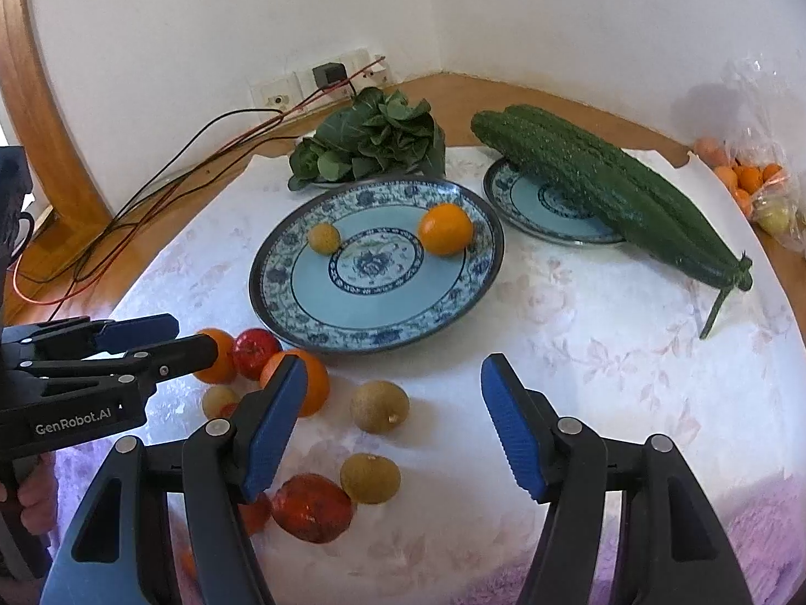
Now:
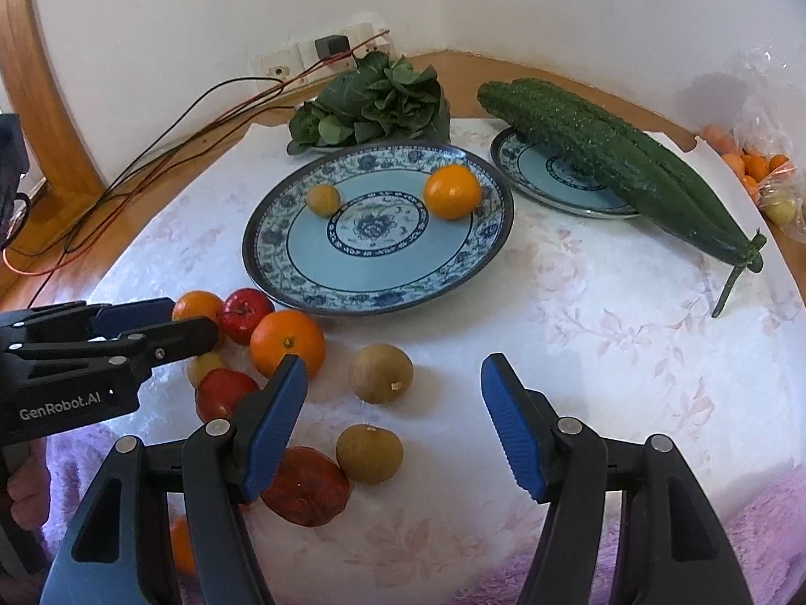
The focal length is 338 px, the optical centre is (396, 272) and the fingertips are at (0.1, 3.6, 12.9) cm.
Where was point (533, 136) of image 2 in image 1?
[525, 166]
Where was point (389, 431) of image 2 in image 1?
[387, 459]
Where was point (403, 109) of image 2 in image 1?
[399, 144]
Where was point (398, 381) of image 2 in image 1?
[395, 415]
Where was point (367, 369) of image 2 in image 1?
[366, 404]
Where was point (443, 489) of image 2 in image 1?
[438, 509]
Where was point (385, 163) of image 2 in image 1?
[383, 198]
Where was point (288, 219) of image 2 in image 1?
[291, 257]
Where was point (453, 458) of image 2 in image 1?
[446, 482]
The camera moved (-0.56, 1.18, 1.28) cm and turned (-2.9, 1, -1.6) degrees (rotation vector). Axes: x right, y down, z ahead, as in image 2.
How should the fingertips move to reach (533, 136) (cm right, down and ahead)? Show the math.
Match in image 1: (525, 166)
Lens distortion: too large to triangulate
Estimated depth ≈ 23.9 cm
Right of the camera ≈ 11.0 cm
Down from the camera ≈ -10.9 cm
From the fingertips = (right, down, depth) − fingertips = (11.0, -10.9, 23.9) − (0.1, 3.6, 12.9) = (10.9, -14.5, 11.0) cm
Between the fingers? no
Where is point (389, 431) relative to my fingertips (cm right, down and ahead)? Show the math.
Match in image 1: (387, 459)
Lens distortion: too large to triangulate
Estimated depth ≈ 12.0 cm
Right of the camera ≈ -0.3 cm
Down from the camera ≈ 6.1 cm
From the fingertips = (right, down, depth) − fingertips = (-0.3, 6.1, 12.0) − (0.1, 3.6, 12.9) = (-0.4, 2.5, -0.9) cm
Between the fingers? no
